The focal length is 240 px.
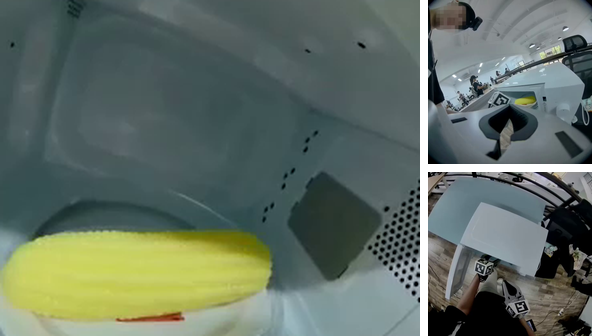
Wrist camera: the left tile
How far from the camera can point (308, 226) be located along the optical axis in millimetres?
203

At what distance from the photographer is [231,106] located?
0.840 ft

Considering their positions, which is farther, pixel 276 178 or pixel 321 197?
pixel 276 178

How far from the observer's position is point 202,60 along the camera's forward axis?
24.2 cm

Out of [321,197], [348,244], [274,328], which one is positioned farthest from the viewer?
[321,197]

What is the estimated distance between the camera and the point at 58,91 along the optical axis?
0.23 meters

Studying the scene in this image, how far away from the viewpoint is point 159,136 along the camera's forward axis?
25.6 centimetres

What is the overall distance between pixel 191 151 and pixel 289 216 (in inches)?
4.74

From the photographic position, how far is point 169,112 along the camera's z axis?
0.827 feet

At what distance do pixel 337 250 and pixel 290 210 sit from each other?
73 mm

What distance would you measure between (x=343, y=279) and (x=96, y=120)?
0.26 metres

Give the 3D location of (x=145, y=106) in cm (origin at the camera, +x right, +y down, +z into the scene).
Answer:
(-6.3, -6.1, 24.9)

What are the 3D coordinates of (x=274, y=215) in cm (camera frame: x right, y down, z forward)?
(6.8, 4.8, 24.7)

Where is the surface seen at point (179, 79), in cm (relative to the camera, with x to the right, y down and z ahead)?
(-3.1, -8.6, 24.6)

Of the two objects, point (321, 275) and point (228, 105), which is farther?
point (228, 105)

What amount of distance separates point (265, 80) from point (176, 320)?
224 millimetres

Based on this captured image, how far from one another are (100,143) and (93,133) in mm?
11

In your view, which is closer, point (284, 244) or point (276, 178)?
point (284, 244)

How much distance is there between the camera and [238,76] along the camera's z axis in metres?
0.25

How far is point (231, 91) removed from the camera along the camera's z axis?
9.93 inches

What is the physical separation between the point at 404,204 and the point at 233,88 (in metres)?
0.19

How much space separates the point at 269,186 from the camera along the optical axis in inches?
10.55

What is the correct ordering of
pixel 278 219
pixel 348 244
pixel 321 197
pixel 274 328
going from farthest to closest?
1. pixel 278 219
2. pixel 321 197
3. pixel 348 244
4. pixel 274 328
